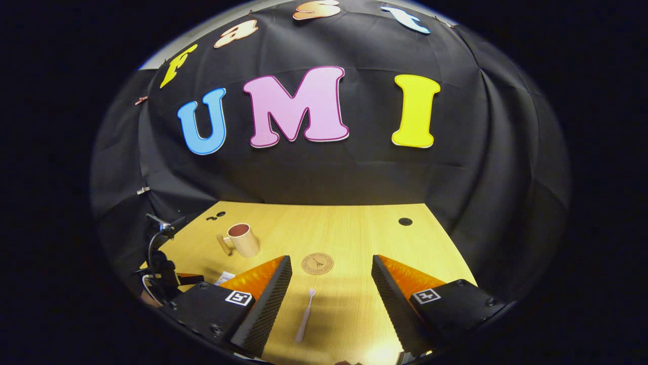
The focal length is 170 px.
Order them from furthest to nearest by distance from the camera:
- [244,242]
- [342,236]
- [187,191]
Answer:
[187,191], [342,236], [244,242]

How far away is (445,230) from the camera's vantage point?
603 mm

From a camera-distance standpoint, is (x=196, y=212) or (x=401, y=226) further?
(x=196, y=212)

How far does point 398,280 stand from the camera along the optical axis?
9.1cm

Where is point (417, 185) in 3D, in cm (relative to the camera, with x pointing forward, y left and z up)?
(59.1, -38.2, 0.6)

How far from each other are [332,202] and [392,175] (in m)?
0.279

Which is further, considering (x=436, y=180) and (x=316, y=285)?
(x=436, y=180)

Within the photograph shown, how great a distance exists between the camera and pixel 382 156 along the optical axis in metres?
0.551

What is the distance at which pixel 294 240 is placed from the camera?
1.659 ft

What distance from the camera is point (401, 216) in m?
0.575

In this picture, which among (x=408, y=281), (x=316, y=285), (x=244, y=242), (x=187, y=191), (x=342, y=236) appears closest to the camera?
(x=408, y=281)

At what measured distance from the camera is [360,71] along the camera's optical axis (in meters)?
0.392

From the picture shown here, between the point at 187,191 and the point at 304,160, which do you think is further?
the point at 187,191

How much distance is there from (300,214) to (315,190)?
130 millimetres

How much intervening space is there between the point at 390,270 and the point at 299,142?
1.751 feet

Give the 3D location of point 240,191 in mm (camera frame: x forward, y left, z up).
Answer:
(736, 425, -25)

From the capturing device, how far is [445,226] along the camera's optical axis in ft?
2.010

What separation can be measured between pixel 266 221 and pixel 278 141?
366 mm

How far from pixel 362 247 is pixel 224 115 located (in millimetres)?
740

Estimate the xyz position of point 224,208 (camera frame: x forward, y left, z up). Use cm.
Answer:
(75.6, 54.6, -13.3)

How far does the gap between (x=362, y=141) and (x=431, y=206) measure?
45.8 centimetres

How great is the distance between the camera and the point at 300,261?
16.29 inches

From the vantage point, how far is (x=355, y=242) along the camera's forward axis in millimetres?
477
